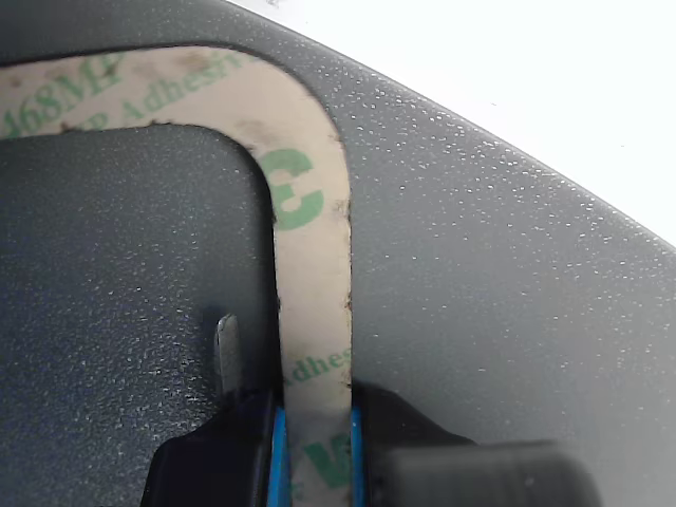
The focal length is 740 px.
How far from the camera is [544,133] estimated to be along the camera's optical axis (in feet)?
0.340

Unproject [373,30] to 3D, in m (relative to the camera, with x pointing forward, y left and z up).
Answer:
(0.096, -0.003, 0.033)

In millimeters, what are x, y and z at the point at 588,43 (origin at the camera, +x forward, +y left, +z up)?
(97, -35, 33)

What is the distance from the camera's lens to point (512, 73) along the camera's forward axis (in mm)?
99

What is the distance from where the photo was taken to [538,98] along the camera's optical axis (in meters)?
0.101

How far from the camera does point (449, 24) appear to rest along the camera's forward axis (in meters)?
0.096

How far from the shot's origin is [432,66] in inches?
3.88

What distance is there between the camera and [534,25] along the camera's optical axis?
0.096 m

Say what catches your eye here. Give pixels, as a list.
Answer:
- dark grey mat (496,275)

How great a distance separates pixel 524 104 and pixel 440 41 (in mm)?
16

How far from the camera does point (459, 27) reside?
96mm

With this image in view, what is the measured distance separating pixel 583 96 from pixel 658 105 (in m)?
0.013

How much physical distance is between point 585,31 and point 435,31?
0.074ft

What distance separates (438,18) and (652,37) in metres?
0.034

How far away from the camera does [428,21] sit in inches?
3.76
